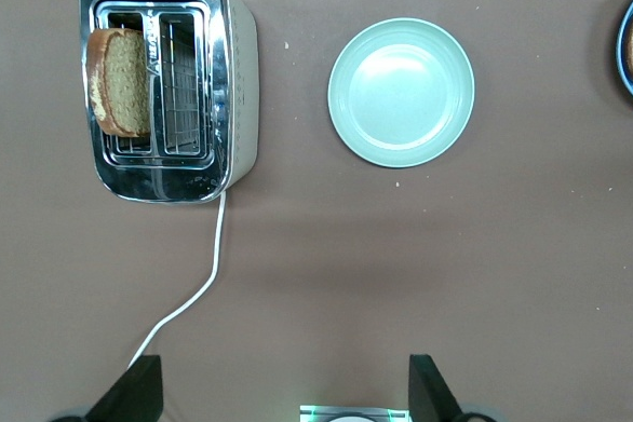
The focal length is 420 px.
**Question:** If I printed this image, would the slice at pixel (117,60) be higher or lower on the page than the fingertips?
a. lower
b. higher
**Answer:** b.

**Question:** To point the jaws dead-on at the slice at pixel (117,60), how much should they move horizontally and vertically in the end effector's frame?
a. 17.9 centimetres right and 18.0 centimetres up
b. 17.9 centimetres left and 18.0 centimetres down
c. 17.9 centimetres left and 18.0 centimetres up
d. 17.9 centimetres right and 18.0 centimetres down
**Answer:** c.

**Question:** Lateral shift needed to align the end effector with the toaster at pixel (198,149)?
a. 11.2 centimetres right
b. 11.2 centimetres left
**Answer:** b.

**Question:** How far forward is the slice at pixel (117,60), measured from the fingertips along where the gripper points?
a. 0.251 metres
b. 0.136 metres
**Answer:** a.

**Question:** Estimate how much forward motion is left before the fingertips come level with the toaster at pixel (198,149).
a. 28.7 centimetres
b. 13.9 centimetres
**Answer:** a.

